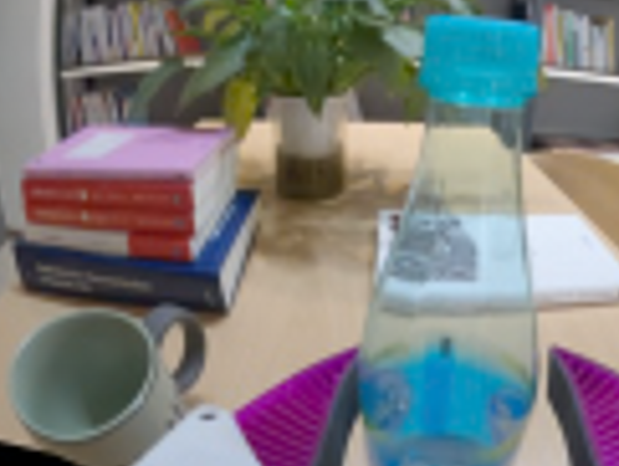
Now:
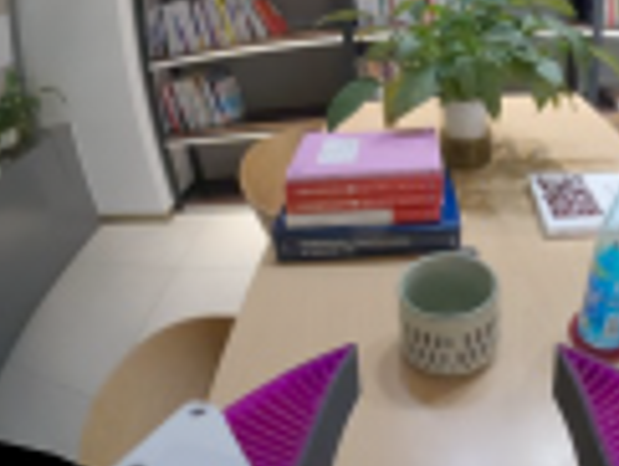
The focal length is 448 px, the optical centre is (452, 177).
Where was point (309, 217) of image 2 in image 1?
[44, 230]
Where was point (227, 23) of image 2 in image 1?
[139, 34]
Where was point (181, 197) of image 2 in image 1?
hidden
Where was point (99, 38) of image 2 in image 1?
[20, 36]
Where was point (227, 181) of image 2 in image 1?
hidden
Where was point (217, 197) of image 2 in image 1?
hidden
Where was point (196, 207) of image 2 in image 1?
hidden
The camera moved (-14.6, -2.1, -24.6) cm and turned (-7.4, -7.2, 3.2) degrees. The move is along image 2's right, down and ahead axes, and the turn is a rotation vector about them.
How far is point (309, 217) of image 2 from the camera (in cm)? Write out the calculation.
Match in image 1: (44, 230)
Lens distortion: too large to triangulate
Depth ≈ 56.7 cm
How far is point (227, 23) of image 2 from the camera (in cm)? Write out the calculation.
Match in image 1: (139, 34)
Lens distortion: too large to triangulate
Depth ≈ 182.3 cm
